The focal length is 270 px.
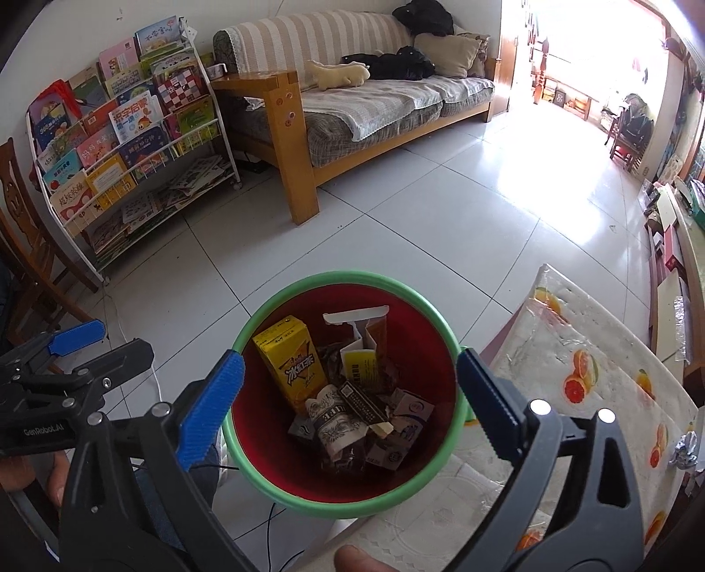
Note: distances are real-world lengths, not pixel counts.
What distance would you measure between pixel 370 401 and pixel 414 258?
27.54 inches

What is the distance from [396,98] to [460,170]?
53.3cm

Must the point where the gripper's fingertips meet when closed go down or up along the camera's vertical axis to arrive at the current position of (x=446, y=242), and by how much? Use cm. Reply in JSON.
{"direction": "up", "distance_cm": 16.1}

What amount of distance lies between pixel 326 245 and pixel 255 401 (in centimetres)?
74.8

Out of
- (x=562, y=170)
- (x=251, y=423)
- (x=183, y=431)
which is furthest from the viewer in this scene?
(x=562, y=170)

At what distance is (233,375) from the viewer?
0.324 ft

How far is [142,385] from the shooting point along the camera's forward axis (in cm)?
66.3

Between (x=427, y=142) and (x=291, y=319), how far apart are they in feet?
5.130

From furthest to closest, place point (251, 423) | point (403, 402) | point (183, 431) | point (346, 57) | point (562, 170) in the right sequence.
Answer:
point (562, 170) → point (346, 57) → point (403, 402) → point (251, 423) → point (183, 431)

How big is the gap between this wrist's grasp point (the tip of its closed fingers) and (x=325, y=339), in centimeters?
22.8

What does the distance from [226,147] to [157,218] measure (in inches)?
18.96

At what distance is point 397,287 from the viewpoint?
27.4cm

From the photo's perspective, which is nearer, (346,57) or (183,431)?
(183,431)

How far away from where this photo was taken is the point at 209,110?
2.958ft

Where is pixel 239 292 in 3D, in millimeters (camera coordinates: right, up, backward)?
(-379, -56, -875)

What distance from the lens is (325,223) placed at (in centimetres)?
105.4

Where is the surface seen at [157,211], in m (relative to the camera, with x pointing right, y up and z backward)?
(-0.939, 0.312, -1.047)

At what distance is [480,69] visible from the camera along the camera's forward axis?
139.9 cm

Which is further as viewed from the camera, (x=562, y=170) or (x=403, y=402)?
(x=562, y=170)

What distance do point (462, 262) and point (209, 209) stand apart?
116.5cm

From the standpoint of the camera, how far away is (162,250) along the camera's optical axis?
1039mm

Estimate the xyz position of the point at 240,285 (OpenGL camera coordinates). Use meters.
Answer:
(-0.383, -0.034, -0.892)

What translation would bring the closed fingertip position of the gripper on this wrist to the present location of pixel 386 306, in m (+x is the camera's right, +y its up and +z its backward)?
(0.037, 0.003, -0.161)

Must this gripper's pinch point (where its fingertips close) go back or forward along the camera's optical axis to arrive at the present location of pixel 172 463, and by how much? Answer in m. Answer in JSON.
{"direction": "back", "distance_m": 0.085}

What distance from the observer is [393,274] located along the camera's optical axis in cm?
89.0

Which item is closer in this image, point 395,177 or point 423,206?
point 423,206

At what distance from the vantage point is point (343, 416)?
10.70 inches
